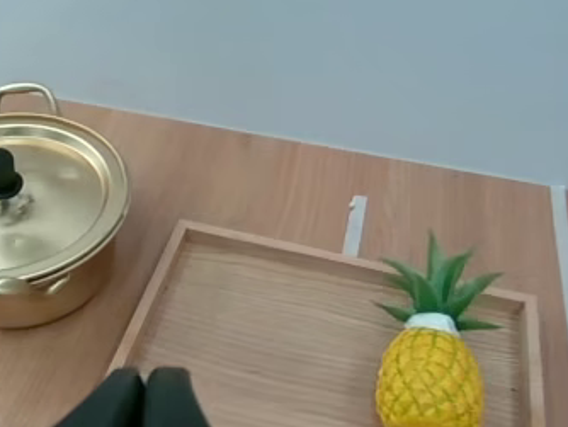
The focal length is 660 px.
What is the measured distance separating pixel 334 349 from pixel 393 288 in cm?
7.1

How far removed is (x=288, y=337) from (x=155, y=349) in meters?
0.09

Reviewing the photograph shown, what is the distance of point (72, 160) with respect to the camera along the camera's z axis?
46.8 centimetres

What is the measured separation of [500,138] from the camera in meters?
0.57

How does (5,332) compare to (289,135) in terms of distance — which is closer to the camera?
(5,332)

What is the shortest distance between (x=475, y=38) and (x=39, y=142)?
338 mm

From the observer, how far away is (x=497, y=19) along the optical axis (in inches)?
19.84

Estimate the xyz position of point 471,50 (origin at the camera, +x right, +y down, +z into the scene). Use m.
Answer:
(0.143, -0.126, 0.523)

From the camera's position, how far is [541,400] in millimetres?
412

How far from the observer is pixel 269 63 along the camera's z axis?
56.7 cm

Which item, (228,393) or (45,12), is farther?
(45,12)

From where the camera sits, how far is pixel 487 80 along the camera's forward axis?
1.768 feet

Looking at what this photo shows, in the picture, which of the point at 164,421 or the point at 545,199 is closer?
the point at 164,421

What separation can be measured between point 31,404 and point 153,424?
0.36 meters

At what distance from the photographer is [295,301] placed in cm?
47.2

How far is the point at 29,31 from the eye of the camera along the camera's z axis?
59.1 cm

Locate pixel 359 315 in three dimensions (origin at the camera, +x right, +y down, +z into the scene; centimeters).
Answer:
(5.2, 7.1, 46.8)

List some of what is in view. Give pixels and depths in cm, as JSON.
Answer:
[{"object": "pineapple", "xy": [432, 387], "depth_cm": 36.8}, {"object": "lidded pot", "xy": [2, 228], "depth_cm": 41.1}, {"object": "tray", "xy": [264, 339], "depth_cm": 44.7}]
